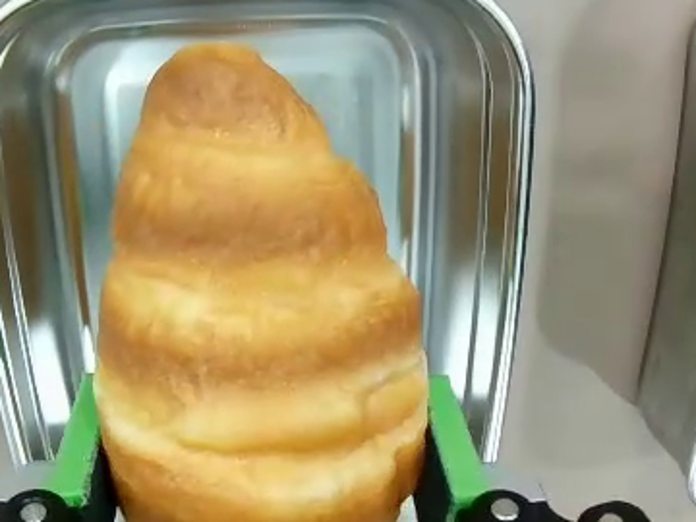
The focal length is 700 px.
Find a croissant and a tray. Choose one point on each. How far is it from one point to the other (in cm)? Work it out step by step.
Croissant: pixel (261, 385), depth ≈ 10.5 cm
Tray: pixel (408, 62), depth ≈ 19.5 cm
Offset across the image ≈ 8.0 cm
Depth offset = 19.5 - 10.5 = 9.0 cm
Total distance = sqrt(offset across the image^2 + depth offset^2) = sqrt(8.0^2 + 9.0^2) = 12.0 cm
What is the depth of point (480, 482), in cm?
10.4
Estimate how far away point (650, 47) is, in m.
0.206
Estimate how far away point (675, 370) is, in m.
0.212
